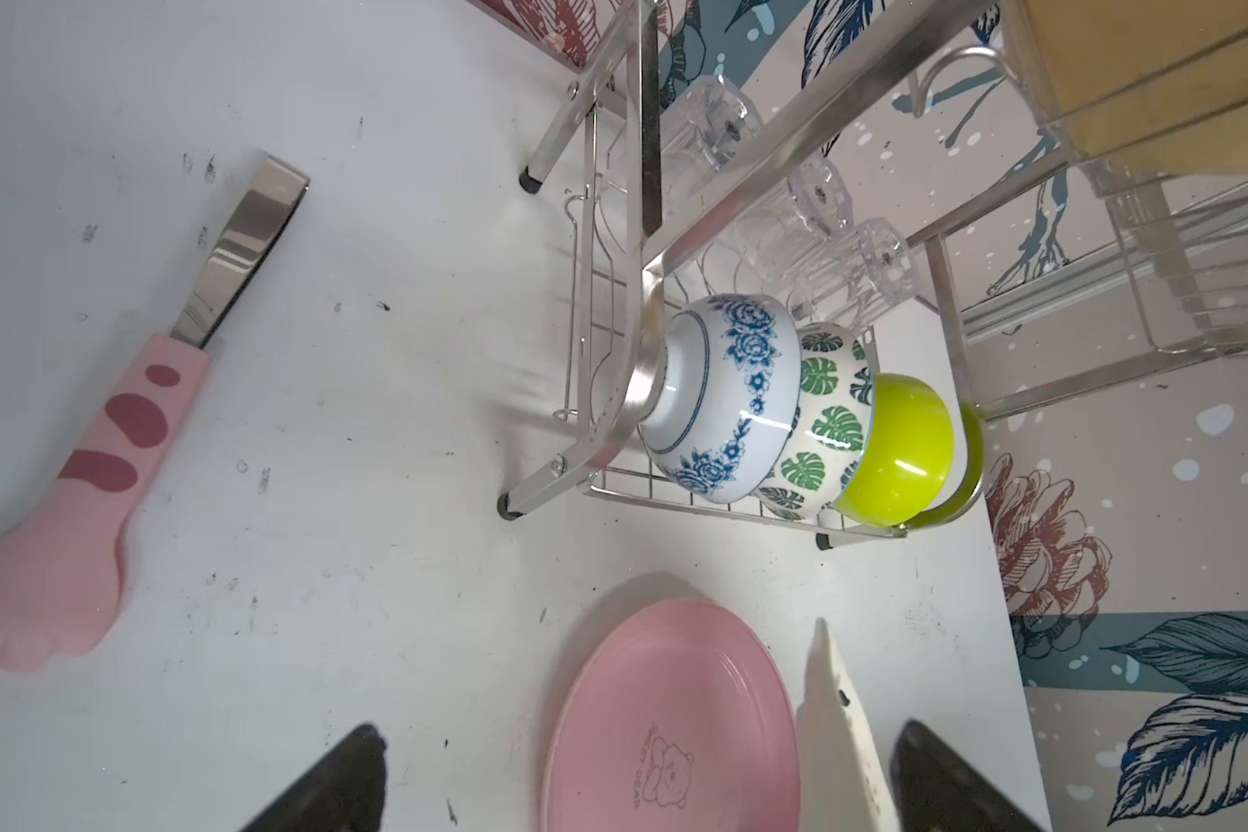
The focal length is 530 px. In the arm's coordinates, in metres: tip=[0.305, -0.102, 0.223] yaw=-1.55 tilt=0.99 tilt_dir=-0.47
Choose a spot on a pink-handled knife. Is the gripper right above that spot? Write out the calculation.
Pink-handled knife: at (29, 601)
Going straight down, the gripper lands at: (373, 692)
Offset right in the picture ≈ -0.121 m
Offset up in the picture ≈ 0.032 m
Picture right, in the arm's axes = (cos(yaw), sin(yaw)) = (cos(-1.55), sin(-1.55)) = (0.021, -1.000)
Picture up, in the arm's axes = (-sin(yaw), cos(yaw)) = (1.000, 0.021)
Move = offset right × picture right + offset up × picture up = -0.121 × (0.021, -1.000) + 0.032 × (1.000, 0.021) = (0.029, 0.122) m
New position = tip + move = (0.305, -0.102) + (0.029, 0.122) = (0.334, 0.020) m
Length of the move = √(0.029² + 0.122²) = 0.125 m
Lined up (within 0.02 m)? 0.125 ≥ 0.02, so no
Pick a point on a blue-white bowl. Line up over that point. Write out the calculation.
Blue-white bowl: at (719, 423)
Going straight down, the gripper lands at: (373, 692)
Offset right in the picture ≈ 0.113 m
Offset up in the picture ≈ 0.116 m
Picture right, in the arm's axes = (cos(yaw), sin(yaw)) = (cos(-1.55), sin(-1.55)) = (0.021, -1.000)
Picture up, in the arm's axes = (-sin(yaw), cos(yaw)) = (1.000, 0.021)
Move = offset right × picture right + offset up × picture up = 0.113 × (0.021, -1.000) + 0.116 × (1.000, 0.021) = (0.118, -0.111) m
New position = tip + move = (0.305, -0.102) + (0.118, -0.111) = (0.423, -0.213) m
Length of the move = √(0.118² + (-0.111)²) = 0.162 m
Already lined up (within 0.02 m)? 0.162 ≥ 0.02, so no
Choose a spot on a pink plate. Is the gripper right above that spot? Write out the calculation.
Pink plate: at (672, 763)
Going straight down, the gripper lands at: (373, 692)
Offset right in the picture ≈ 0.187 m
Offset up in the picture ≈ -0.046 m
Picture right, in the arm's axes = (cos(yaw), sin(yaw)) = (cos(-1.55), sin(-1.55)) = (0.021, -1.000)
Picture up, in the arm's axes = (-sin(yaw), cos(yaw)) = (1.000, 0.021)
Move = offset right × picture right + offset up × picture up = 0.187 × (0.021, -1.000) + (-0.046) × (1.000, 0.021) = (-0.042, -0.188) m
New position = tip + move = (0.305, -0.102) + (-0.042, -0.188) = (0.263, -0.290) m
Length of the move = √((-0.042)² + (-0.188)²) = 0.193 m
Lined up (within 0.02 m)? 0.193 ≥ 0.02, so no
